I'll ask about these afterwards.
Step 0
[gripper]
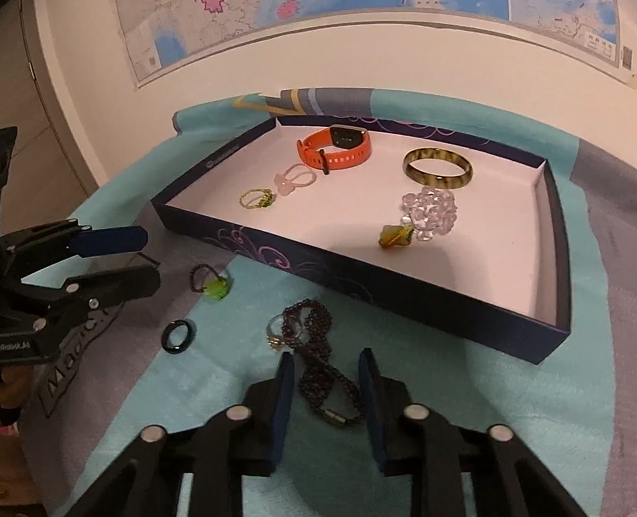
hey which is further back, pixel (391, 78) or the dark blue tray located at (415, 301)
pixel (391, 78)

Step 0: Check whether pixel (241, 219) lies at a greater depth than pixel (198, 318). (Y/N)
Y

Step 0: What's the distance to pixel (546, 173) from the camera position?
roughly 177 mm

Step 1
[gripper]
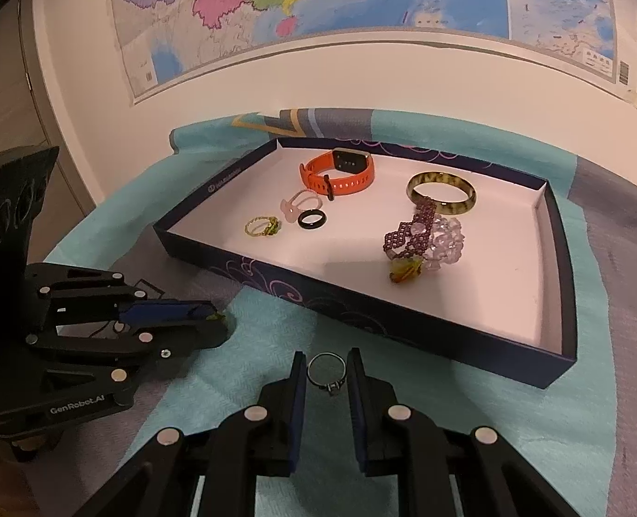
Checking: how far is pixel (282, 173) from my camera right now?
roughly 308 mm

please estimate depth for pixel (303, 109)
roughly 371 mm

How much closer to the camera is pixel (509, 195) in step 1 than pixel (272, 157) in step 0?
74 mm

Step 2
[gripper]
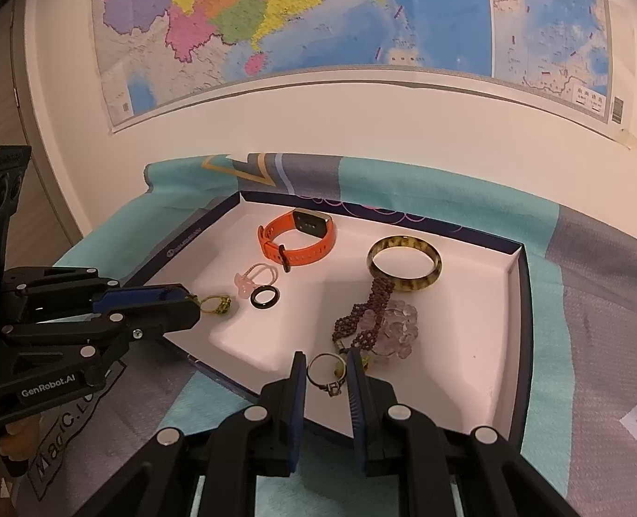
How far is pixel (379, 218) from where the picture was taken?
roughly 255 mm

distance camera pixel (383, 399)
roughly 84 mm

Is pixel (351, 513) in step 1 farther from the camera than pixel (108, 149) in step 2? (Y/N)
N

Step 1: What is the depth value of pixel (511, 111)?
roughly 239 mm

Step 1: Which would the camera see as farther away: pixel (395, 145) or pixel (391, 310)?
pixel (395, 145)

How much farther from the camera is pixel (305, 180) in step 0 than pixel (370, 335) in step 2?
82 mm

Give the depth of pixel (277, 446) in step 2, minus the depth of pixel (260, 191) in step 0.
-178 mm

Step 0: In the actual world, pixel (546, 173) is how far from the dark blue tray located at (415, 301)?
roughly 185 mm

